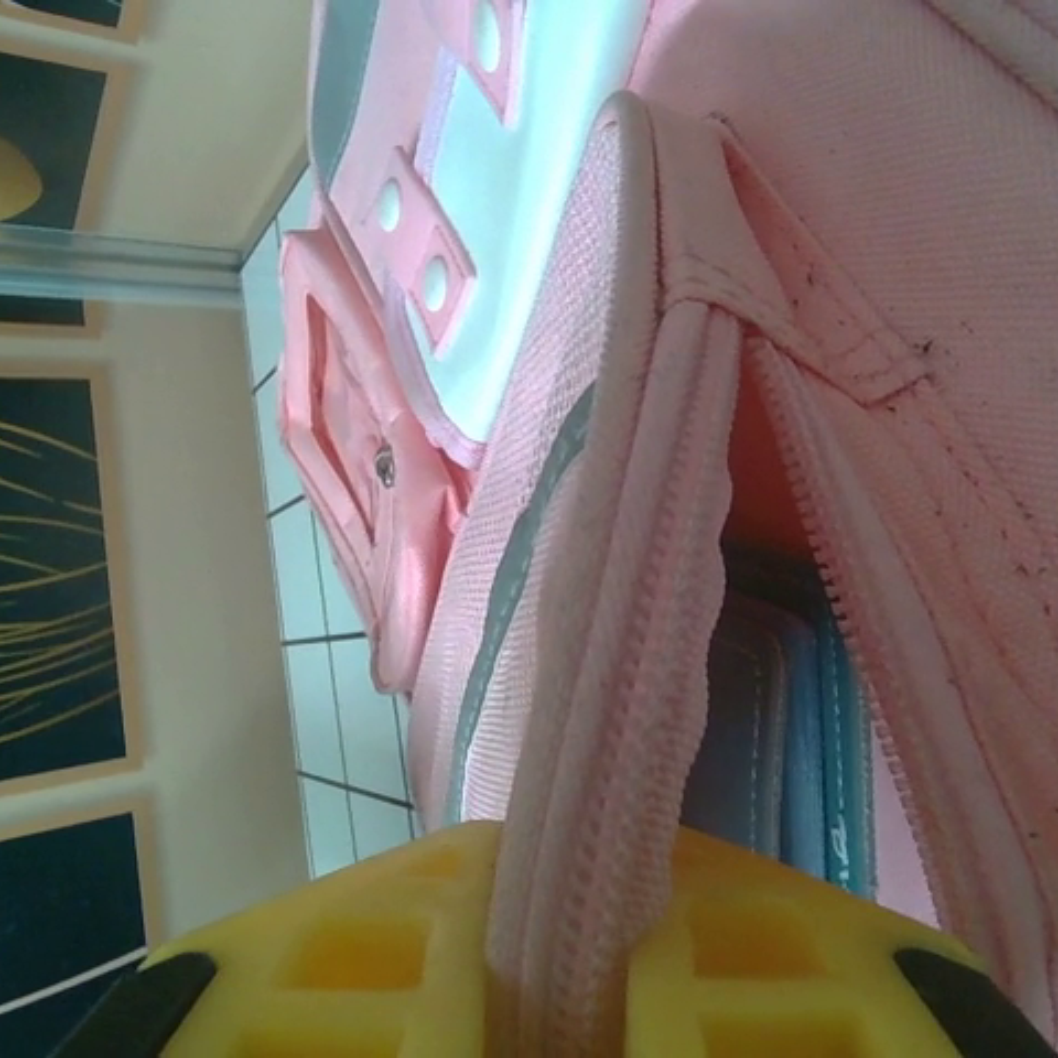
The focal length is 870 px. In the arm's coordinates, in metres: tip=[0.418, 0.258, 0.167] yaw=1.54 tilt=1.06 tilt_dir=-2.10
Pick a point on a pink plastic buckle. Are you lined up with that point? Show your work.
Pink plastic buckle: pixel (411, 236)
Spot straight below the gripper: (768, 799)
Gap right in the picture ≈ -0.122 m
Gap up in the picture ≈ 0.106 m
Picture right, in the arm's axes = (cos(yaw), sin(yaw)) = (cos(1.54), sin(1.54)) = (0.031, 1.000)
Picture up, in the arm's axes = (-sin(yaw), cos(yaw)) = (-1.000, 0.031)
Move = gap right * picture right + gap up * picture up = -0.122 * (0.031, 1.000) + 0.106 * (-1.000, 0.031) = (-0.110, -0.119) m
New position = tip + move = (0.418, 0.258) + (-0.110, -0.119) = (0.308, 0.139) m
Length of the move = sqrt((-0.110)^2 + (-0.119)^2) = 0.162 m
Lined up (within 0.02 m)? 0.162 >= 0.02, so no
